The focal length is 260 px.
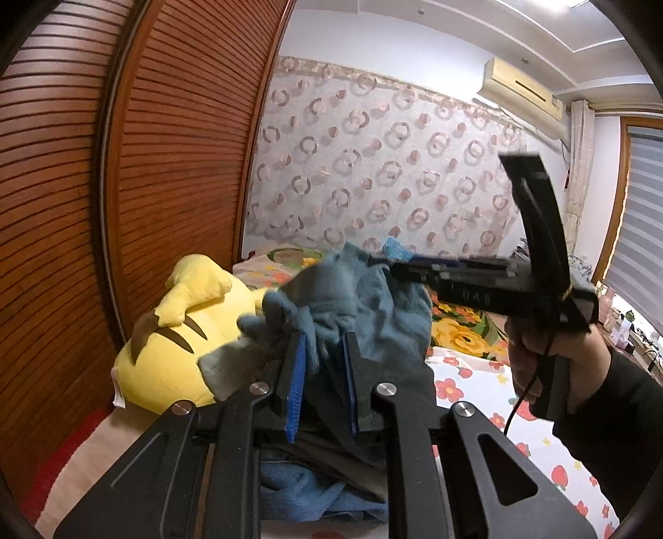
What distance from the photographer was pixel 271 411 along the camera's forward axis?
0.227 feet

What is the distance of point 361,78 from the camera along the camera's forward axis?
1465mm

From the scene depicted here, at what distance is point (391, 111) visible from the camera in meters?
1.549

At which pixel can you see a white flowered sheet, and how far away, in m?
(476, 394), 0.312 m

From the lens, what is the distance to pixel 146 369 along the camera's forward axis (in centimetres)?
29.8

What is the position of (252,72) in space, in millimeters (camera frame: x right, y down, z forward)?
(-257, -743, 672)

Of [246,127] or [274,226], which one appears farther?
[274,226]

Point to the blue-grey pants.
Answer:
[365,298]

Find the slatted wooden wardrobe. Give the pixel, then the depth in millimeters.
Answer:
(165, 166), 485 millimeters

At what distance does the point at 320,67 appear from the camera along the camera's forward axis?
1460mm

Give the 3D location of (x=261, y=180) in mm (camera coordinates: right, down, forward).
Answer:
(-494, -778, 1872)

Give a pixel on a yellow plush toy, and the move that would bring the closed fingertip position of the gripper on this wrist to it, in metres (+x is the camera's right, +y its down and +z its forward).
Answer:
[182,333], offset (-0.239, 0.055, 0.247)

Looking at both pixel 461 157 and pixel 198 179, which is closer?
pixel 198 179

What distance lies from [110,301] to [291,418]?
1.868ft

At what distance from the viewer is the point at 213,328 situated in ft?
1.471

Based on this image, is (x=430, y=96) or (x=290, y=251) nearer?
(x=290, y=251)

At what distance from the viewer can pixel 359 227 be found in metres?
1.931

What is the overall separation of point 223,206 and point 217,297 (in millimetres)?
520

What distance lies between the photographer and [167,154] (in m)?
0.478

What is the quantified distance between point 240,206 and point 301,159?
38.50 inches

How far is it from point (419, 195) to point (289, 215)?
101.8 centimetres
